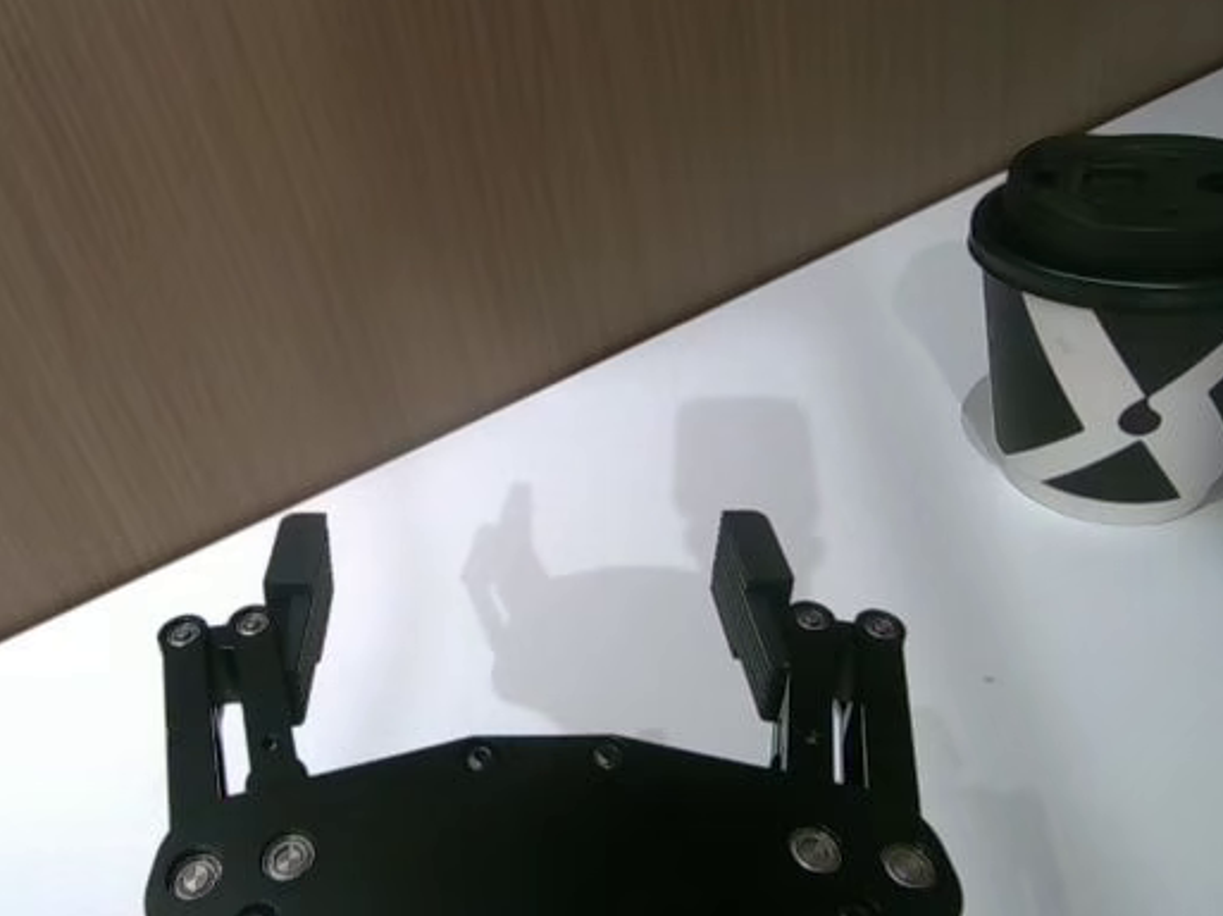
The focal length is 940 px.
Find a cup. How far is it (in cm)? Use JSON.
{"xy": [1114, 239], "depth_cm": 25.3}
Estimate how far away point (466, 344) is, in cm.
42.1
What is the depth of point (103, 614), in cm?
36.9
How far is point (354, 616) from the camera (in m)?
0.34
